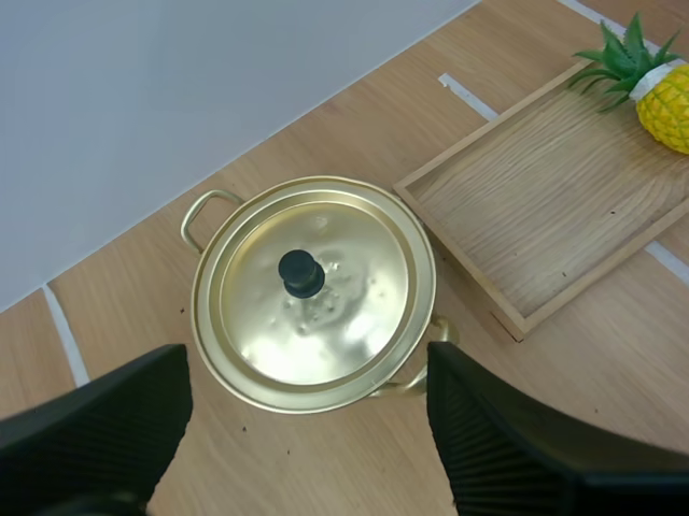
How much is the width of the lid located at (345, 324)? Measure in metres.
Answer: around 0.167 m
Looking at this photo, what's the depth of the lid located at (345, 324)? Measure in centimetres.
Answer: around 26.7 cm
